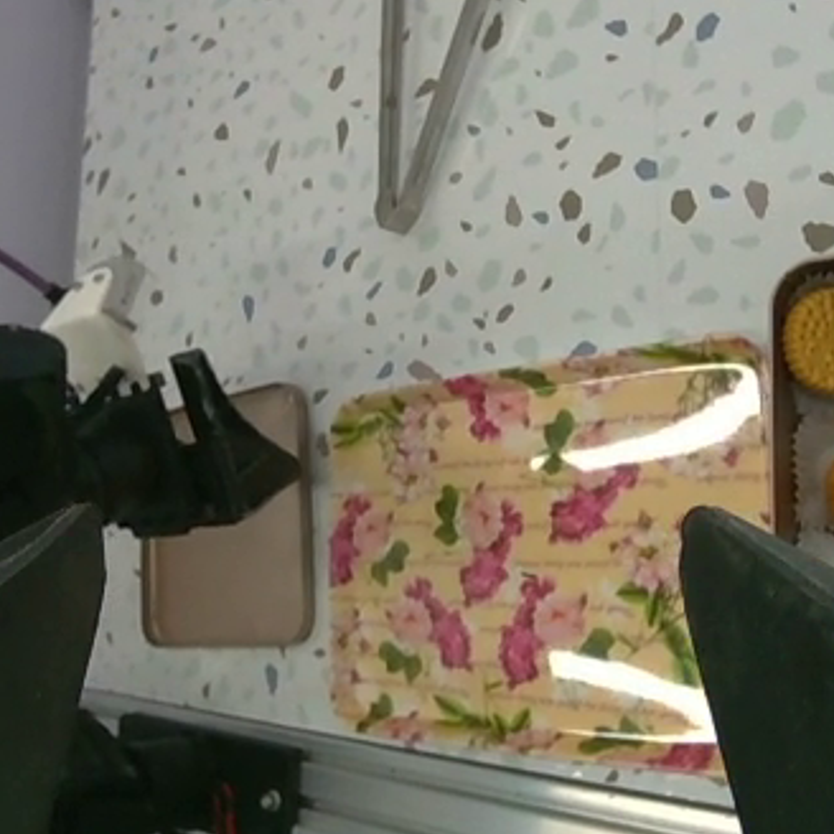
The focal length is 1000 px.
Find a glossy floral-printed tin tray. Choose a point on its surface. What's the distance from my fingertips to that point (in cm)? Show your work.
Where the fingertips would meet: at (389, 530), depth: about 14.9 cm
Glossy floral-printed tin tray: at (512, 502), depth: about 58.0 cm
Ahead = object depth - fingertip depth = 58.0 - 14.9 = 43.1 cm
Right of the fingertips: about 6.7 cm
Down from the fingertips: about 3.6 cm
Total distance = sqrt(ahead^2 + right^2 + down^2) = sqrt(43.1^2 + 6.7^2 + 3.6^2) = 43.8 cm
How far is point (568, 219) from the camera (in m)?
0.583
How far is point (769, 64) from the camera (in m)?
0.514
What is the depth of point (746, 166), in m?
0.516
